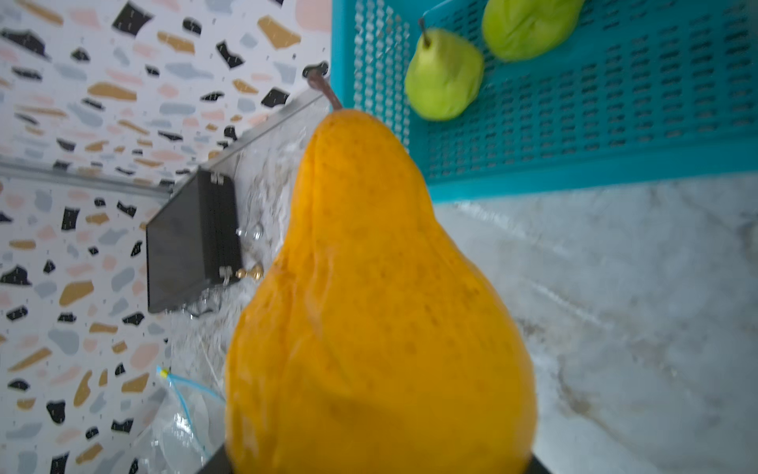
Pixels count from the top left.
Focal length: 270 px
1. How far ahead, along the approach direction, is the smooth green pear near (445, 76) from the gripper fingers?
Approximately 19 cm
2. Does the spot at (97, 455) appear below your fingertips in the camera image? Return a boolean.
True
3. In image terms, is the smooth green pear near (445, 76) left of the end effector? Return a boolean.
False
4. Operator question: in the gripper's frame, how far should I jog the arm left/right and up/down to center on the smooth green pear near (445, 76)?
Right: 6 cm, then up: 10 cm
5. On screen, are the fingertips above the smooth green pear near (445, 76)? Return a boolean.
False
